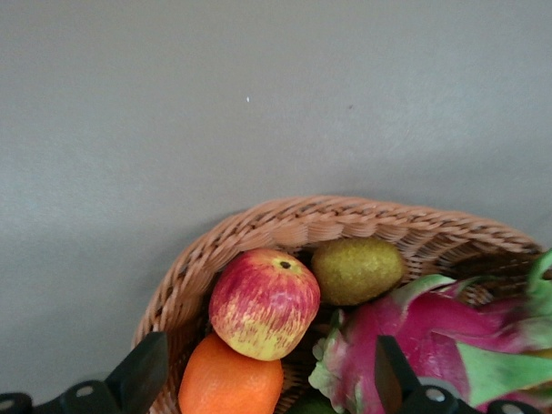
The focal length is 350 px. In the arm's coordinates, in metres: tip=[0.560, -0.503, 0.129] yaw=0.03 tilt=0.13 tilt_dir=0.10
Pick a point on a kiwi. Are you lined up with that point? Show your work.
Kiwi: pixel (358, 269)
Spot straight below the gripper: (266, 320)
Error right in the picture ≈ 0.064 m
Error up in the picture ≈ 0.023 m
Picture right, in the arm's axes = (cos(yaw), sin(yaw)) = (cos(0.03), sin(0.03)) = (1.000, 0.030)
Picture up, in the arm's axes = (-sin(yaw), cos(yaw)) = (-0.030, 1.000)
Move = error right · picture right + error up · picture up = 0.064 · (1.000, 0.030) + 0.023 · (-0.030, 1.000) = (0.063, 0.025) m
New position = tip + move = (0.560, -0.503) + (0.063, 0.025) = (0.623, -0.478) m
Distance to move = √(0.063² + 0.025²) = 0.068 m
Lined up (within 0.02 m)? 0.068 ≥ 0.02, so no
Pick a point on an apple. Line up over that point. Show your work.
Apple: pixel (265, 304)
Spot straight below the gripper: (266, 320)
Error right in the picture ≈ -0.001 m
Error up in the picture ≈ 0.010 m
Picture right, in the arm's axes = (cos(yaw), sin(yaw)) = (cos(0.03), sin(0.03)) = (1.000, 0.030)
Picture up, in the arm's axes = (-sin(yaw), cos(yaw)) = (-0.030, 1.000)
Move = error right · picture right + error up · picture up = -0.001 · (1.000, 0.030) + 0.010 · (-0.030, 1.000) = (-0.001, 0.010) m
New position = tip + move = (0.560, -0.503) + (-0.001, 0.010) = (0.559, -0.493) m
Distance to move = √((-0.001)² + 0.010²) = 0.010 m
Lined up before moving (within 0.02 m)? 0.010 < 0.02, so yes
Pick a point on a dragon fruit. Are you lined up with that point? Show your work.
Dragon fruit: pixel (436, 341)
Spot straight below the gripper: (266, 320)
Error right in the picture ≈ 0.101 m
Error up in the picture ≈ -0.015 m
Picture right, in the arm's axes = (cos(yaw), sin(yaw)) = (cos(0.03), sin(0.03)) = (1.000, 0.030)
Picture up, in the arm's axes = (-sin(yaw), cos(yaw)) = (-0.030, 1.000)
Move = error right · picture right + error up · picture up = 0.101 · (1.000, 0.030) + (-0.015) · (-0.030, 1.000) = (0.101, -0.012) m
New position = tip + move = (0.560, -0.503) + (0.101, -0.012) = (0.661, -0.515) m
Distance to move = √(0.101² + (-0.012)²) = 0.102 m
Lined up (within 0.02 m)? 0.102 ≥ 0.02, so no
